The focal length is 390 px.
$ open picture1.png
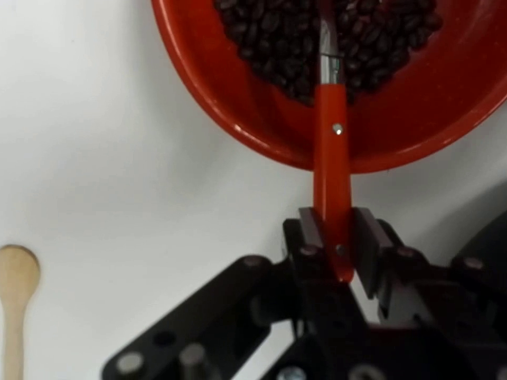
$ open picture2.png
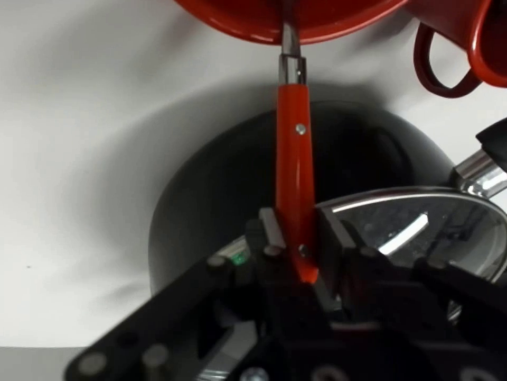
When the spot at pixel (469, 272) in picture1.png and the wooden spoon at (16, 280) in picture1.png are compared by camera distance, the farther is the wooden spoon at (16, 280) in picture1.png.
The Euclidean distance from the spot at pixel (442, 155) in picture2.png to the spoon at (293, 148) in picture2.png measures fourteen centimetres.
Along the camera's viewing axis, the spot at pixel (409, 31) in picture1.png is eighteen centimetres out.
